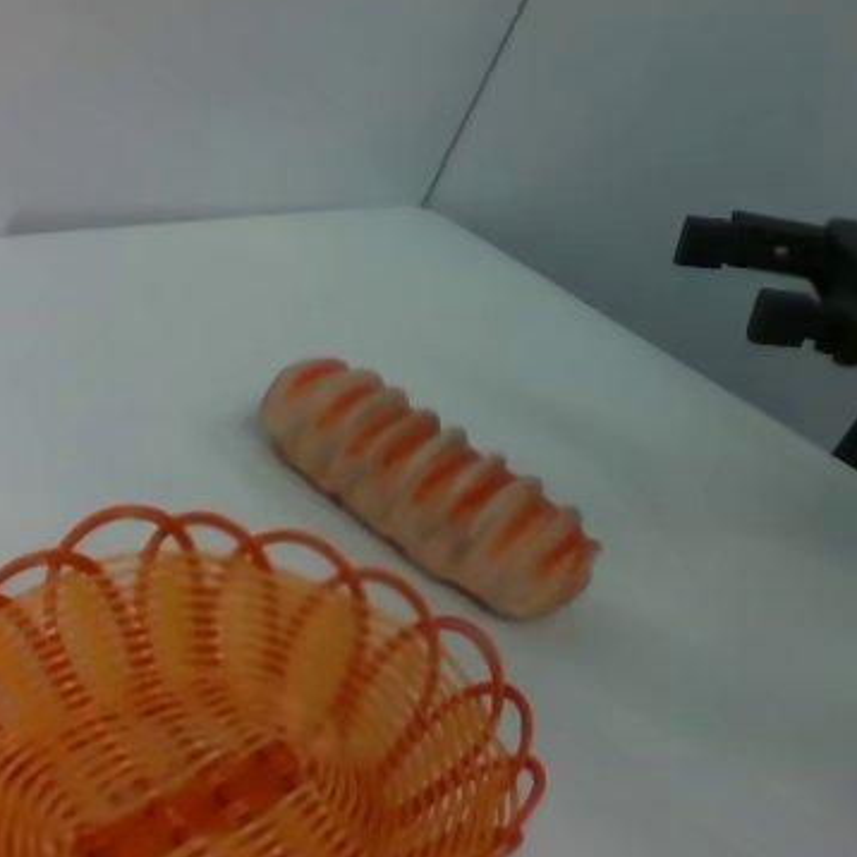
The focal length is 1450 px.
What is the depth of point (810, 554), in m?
0.703
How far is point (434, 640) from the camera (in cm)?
41.7
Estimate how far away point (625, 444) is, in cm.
73.0
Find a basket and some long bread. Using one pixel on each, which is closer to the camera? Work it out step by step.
Basket: pixel (199, 767), depth ~ 37.0 cm
Long bread: pixel (429, 484), depth ~ 52.7 cm
Compare the depths: 37.0 < 52.7
Answer: basket
